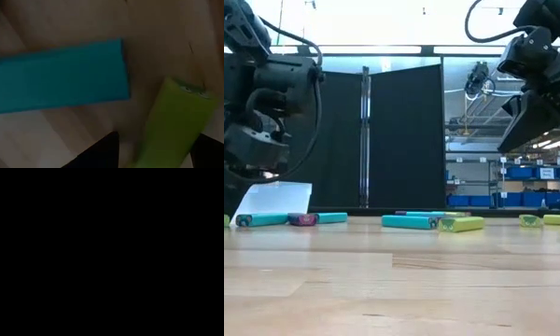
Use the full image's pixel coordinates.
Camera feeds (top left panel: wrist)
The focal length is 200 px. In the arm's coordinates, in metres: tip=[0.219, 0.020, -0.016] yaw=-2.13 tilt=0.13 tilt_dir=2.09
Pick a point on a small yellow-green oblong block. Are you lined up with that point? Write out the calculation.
Small yellow-green oblong block: pixel (167, 137)
Spot straight below the gripper: (156, 139)
Error right in the image ≈ 0.004 m
Error up in the image ≈ 0.014 m
Image right, in the arm's axes = (cos(yaw), sin(yaw)) = (cos(-2.13), sin(-2.13)) = (-0.531, -0.848)
Image up, in the arm's axes = (-sin(yaw), cos(yaw)) = (0.848, -0.531)
Move = error right × image right + error up × image up = 0.004 × (-0.531, -0.848) + 0.014 × (0.848, -0.531) = (0.010, -0.011) m
Goal = tip + move = (0.219, 0.020) + (0.010, -0.011) = (0.229, 0.009) m
Length of the move = √(0.010² + (-0.011)²) = 0.015 m
Lined up (within 0.02 m)? 0.015 < 0.02, so yes
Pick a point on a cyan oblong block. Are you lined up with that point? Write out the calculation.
Cyan oblong block: pixel (41, 77)
Spot straight below the gripper: (156, 139)
Error right in the image ≈ -0.043 m
Error up in the image ≈ 0.045 m
Image right, in the arm's axes = (cos(yaw), sin(yaw)) = (cos(-2.13), sin(-2.13)) = (-0.531, -0.848)
Image up, in the arm's axes = (-sin(yaw), cos(yaw)) = (0.848, -0.531)
Move = error right × image right + error up × image up = -0.043 × (-0.531, -0.848) + 0.045 × (0.848, -0.531) = (0.061, 0.013) m
Goal = tip + move = (0.219, 0.020) + (0.061, 0.013) = (0.280, 0.033) m
Length of the move = √(0.061² + 0.013²) = 0.062 m
Lined up (within 0.02 m)? 0.062 ≥ 0.02, so no
